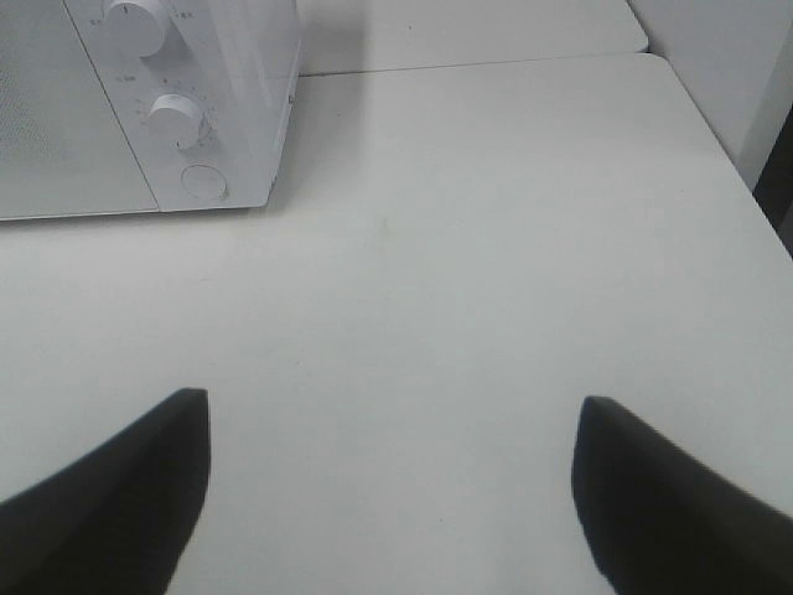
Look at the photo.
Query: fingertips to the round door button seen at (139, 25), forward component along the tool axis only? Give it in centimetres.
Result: 32.9 centimetres or so.
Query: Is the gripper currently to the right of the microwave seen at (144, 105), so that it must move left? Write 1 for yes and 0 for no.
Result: 1
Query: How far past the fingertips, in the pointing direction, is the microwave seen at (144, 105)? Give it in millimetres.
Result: About 372 millimetres along the axis.
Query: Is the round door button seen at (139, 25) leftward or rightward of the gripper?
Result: Hmm, left.
